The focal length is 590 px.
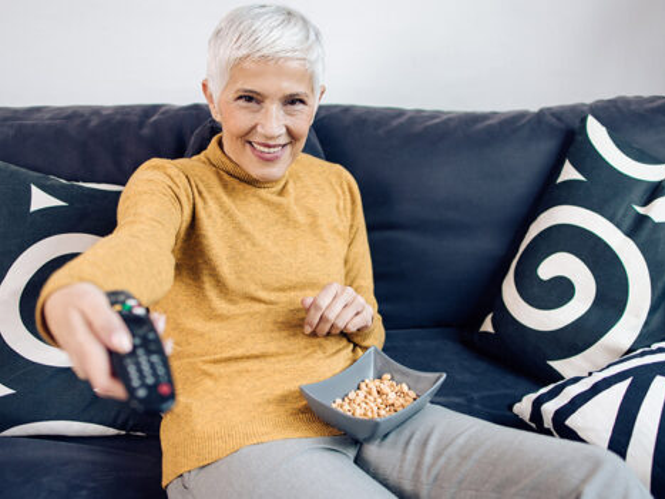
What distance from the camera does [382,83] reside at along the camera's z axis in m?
1.93

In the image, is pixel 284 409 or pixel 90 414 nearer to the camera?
pixel 284 409

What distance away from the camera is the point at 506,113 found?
1.63 m

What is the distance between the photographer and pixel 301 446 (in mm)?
930

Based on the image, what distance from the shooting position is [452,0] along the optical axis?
1.88 metres

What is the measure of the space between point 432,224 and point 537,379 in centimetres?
46

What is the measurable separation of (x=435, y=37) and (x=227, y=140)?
3.49 feet

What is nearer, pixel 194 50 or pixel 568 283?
pixel 568 283

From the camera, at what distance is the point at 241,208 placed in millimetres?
1119

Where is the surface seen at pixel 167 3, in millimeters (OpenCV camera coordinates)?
(-485, -721, 1738)

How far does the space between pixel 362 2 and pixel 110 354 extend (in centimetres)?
155

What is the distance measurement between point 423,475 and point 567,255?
69 cm

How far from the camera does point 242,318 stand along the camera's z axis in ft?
3.52

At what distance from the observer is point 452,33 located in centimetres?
192

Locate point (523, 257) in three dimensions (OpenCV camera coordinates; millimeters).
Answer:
(470, 19, 1455)

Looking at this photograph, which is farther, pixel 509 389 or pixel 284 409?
pixel 509 389

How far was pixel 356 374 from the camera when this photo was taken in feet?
3.62

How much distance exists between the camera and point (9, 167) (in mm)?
1273

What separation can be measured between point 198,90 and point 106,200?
67cm

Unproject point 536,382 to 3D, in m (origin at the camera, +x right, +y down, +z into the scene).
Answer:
(0.48, 0.32, 1.40)

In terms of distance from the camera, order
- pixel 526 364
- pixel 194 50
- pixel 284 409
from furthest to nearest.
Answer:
pixel 194 50 > pixel 526 364 > pixel 284 409

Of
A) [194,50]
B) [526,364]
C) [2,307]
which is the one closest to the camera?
[2,307]

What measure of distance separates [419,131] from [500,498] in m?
0.96
